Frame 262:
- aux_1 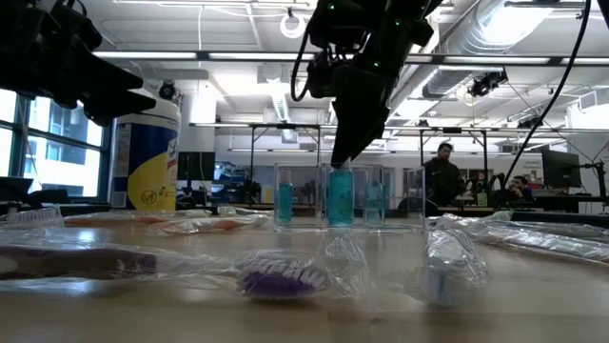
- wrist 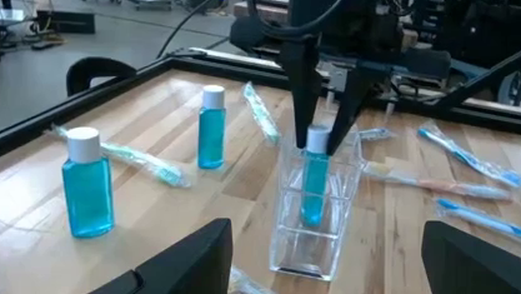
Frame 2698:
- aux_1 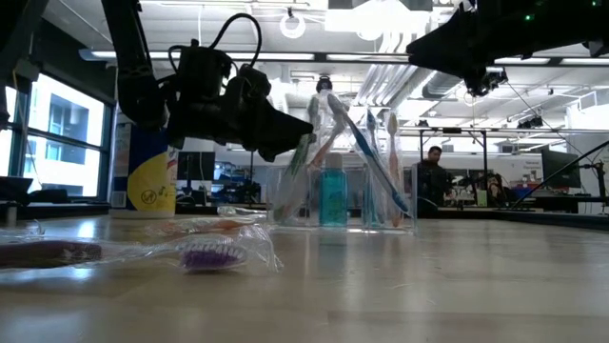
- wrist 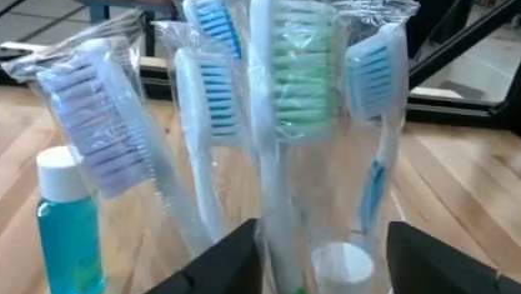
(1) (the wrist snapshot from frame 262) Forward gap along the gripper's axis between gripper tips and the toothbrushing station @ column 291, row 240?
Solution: 22.7 cm
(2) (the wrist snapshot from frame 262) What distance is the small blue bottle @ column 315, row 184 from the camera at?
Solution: 36.3 cm
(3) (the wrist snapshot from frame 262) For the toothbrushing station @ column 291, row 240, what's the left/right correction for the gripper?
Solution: 1.3 cm to the left
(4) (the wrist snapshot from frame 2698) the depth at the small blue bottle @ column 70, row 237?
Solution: 20.4 cm
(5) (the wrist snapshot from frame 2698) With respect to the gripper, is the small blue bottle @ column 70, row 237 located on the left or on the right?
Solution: left
